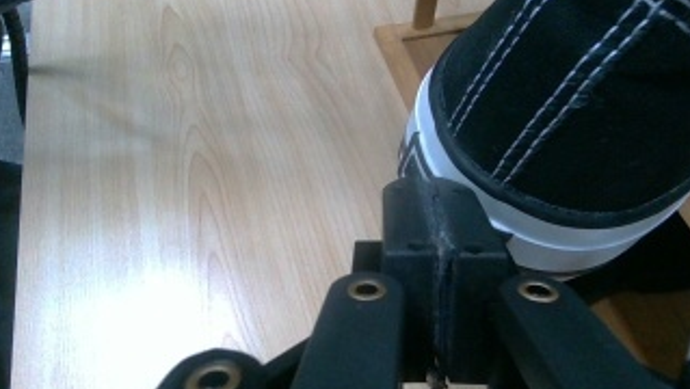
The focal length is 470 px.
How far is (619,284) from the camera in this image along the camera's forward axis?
0.310m

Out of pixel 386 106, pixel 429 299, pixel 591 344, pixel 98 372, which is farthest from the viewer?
pixel 386 106

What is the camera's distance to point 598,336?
0.199 ft

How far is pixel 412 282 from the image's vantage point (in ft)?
0.267

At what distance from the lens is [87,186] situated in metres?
0.365

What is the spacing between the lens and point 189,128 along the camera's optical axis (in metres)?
0.395

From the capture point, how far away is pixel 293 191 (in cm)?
36.5

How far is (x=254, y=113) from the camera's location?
40.4cm

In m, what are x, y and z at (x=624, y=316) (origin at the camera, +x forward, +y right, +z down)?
(0.309, 0.192, 0.084)

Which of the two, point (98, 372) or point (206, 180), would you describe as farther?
point (206, 180)

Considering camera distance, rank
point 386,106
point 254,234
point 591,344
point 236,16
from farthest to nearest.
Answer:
point 236,16, point 386,106, point 254,234, point 591,344

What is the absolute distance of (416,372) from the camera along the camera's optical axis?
8.3 cm

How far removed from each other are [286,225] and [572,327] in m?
0.296

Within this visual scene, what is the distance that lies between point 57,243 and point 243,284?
0.443 ft

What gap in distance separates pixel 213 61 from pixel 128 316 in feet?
0.764

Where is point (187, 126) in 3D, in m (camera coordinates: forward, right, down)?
(0.395, -0.129, -0.056)

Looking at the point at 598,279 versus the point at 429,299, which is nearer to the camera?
the point at 429,299

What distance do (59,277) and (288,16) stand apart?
303 mm

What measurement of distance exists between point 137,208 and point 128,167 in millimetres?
39

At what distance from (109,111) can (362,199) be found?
0.224m

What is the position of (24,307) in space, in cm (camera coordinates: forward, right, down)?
(31.8, -20.7, 7.4)

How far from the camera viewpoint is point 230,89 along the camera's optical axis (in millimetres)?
417
